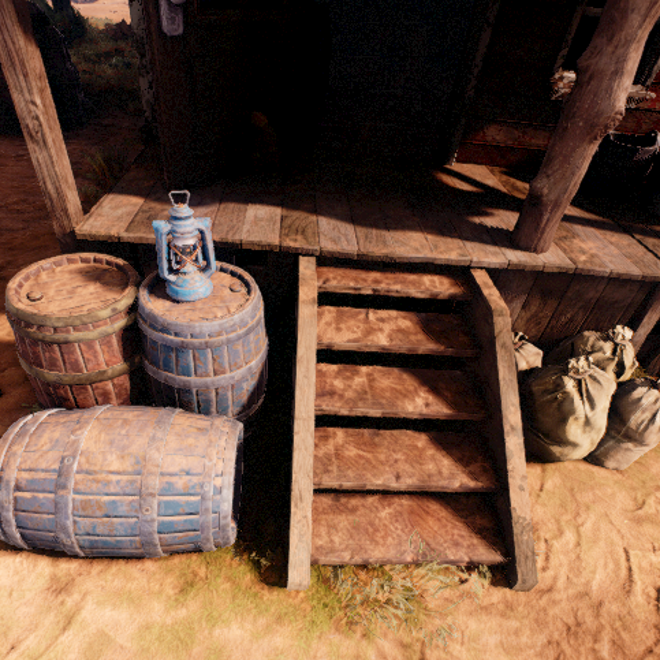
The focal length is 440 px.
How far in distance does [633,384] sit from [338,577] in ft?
7.66

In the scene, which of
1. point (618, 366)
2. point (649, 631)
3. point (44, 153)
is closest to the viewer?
point (649, 631)

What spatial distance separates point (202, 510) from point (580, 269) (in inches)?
111

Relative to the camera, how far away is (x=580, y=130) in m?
2.66

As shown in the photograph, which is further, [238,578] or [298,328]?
[298,328]

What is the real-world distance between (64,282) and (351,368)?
65.2 inches

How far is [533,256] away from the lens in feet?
10.1

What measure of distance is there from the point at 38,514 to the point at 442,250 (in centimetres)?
266

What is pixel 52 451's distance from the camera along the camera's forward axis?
1.82 metres

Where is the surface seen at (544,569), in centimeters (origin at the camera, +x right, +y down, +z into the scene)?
(116, 130, 230)

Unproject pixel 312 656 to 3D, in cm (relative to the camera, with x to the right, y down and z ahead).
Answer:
(-8, 145, 182)

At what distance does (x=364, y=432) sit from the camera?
254 cm

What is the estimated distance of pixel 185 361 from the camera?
2.15 meters

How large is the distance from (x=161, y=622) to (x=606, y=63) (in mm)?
3535

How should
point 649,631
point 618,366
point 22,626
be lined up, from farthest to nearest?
point 618,366
point 649,631
point 22,626

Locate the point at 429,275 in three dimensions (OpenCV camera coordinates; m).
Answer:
(0.67, -0.36, 3.03)

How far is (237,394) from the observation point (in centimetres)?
236

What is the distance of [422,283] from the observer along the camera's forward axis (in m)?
2.93

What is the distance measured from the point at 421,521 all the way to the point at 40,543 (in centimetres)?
183

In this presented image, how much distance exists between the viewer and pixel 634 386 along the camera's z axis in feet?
9.59

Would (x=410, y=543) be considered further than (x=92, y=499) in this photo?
Yes

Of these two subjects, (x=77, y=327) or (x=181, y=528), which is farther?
(x=77, y=327)

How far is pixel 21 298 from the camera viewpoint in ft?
6.91
